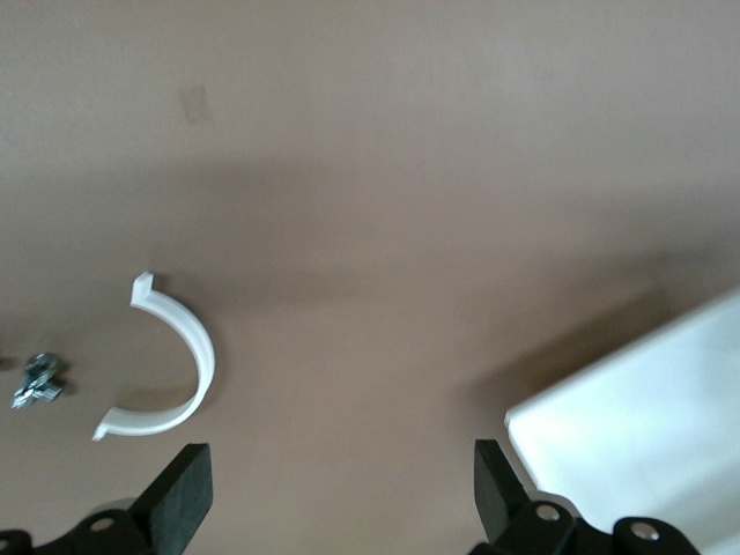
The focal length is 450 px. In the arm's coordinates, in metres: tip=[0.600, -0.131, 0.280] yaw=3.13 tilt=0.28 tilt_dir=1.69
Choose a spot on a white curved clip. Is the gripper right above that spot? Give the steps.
White curved clip: at (205, 361)
Going straight down, the gripper lands at: (350, 242)
Offset right in the image ≈ -0.153 m
Offset up in the image ≈ -0.120 m
Image right, in the arm's axes = (cos(yaw), sin(yaw)) = (cos(3.13), sin(3.13)) = (-1.000, 0.012)
Image up, in the arm's axes = (-sin(yaw), cos(yaw)) = (-0.012, -1.000)
Move = offset right × image right + offset up × image up = -0.153 × (-1.000, 0.012) + (-0.120) × (-0.012, -1.000) = (0.154, 0.118) m
New position = tip + move = (0.600, -0.131) + (0.154, 0.118) = (0.754, -0.013) m
Length of the move = √(0.154² + 0.118²) = 0.194 m
Lined up (within 0.02 m)? 0.194 ≥ 0.02, so no
